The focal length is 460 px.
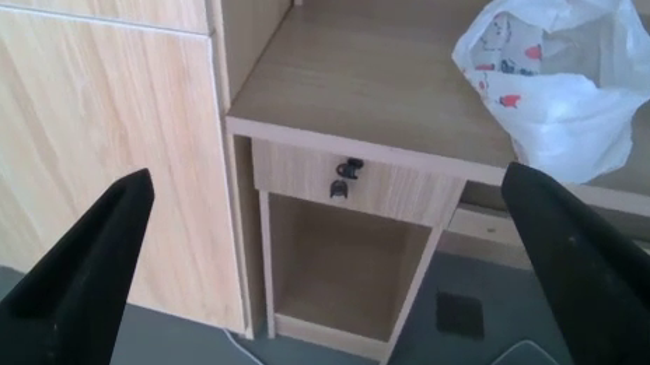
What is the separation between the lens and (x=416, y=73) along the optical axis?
0.692 meters

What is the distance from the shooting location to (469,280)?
121.1 cm

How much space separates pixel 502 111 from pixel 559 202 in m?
0.495

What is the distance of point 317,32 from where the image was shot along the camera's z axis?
74.9cm

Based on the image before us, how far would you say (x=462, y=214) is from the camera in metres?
0.656

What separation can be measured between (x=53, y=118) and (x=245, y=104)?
0.300m

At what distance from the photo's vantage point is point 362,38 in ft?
2.452

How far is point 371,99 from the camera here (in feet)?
2.107

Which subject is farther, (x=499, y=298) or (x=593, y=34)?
(x=499, y=298)

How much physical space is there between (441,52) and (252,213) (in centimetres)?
39.9

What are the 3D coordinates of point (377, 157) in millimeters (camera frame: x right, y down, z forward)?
(64, -30, 591)

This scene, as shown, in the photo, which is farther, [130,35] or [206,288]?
[206,288]

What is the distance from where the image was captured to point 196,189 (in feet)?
2.312

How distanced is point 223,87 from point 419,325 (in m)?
0.802

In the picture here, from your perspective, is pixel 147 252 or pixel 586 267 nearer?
pixel 586 267

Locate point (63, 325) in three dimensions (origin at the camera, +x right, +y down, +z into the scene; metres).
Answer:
(-0.046, 0.025, 0.076)

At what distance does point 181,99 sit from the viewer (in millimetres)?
591

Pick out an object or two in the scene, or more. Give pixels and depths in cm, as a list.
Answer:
- bag [563,60]: 72.2 cm
